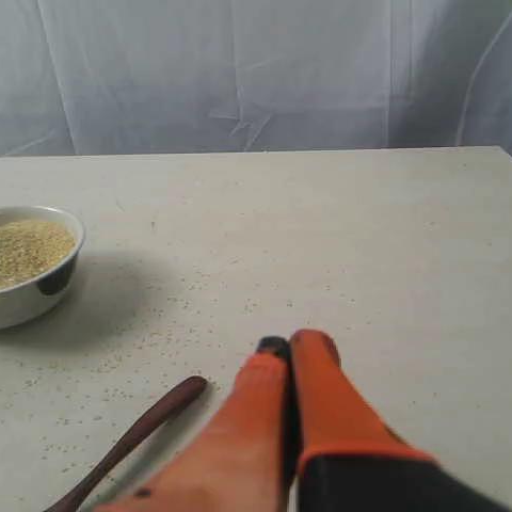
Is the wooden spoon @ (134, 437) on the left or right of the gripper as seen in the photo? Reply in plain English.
In the photo, the wooden spoon @ (134, 437) is found to the left of the gripper.
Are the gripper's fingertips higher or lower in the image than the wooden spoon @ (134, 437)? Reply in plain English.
The gripper's fingertips are higher in the image.
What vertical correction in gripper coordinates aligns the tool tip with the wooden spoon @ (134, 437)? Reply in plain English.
The gripper's vertical error to the wooden spoon @ (134, 437), expressed in its own frame, is 14.0 centimetres down.
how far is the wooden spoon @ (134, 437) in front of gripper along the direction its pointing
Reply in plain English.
The remaining forward travel before the fingers are even with the wooden spoon @ (134, 437) is 14.2 centimetres.
